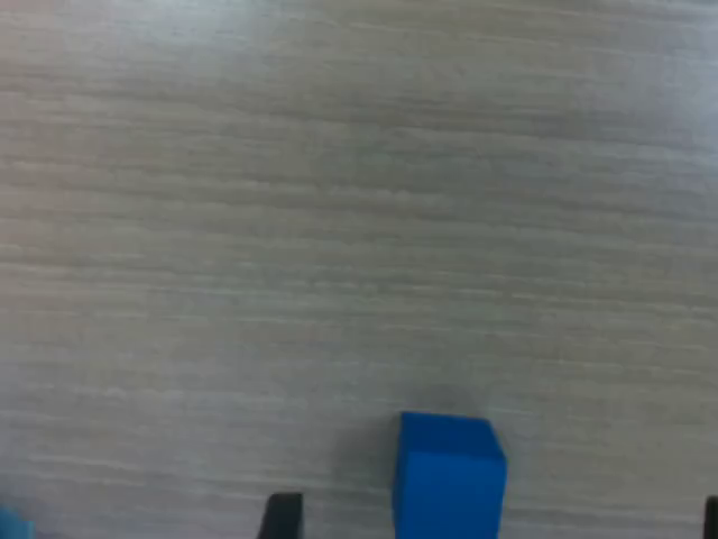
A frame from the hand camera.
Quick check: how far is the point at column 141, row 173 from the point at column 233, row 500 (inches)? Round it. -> approx. 4 in
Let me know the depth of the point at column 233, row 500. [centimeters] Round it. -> approx. 20 cm
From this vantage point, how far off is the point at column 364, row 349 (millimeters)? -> approx. 192 mm
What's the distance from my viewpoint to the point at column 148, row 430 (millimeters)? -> approx. 195 mm
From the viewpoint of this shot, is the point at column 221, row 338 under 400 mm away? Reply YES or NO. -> YES
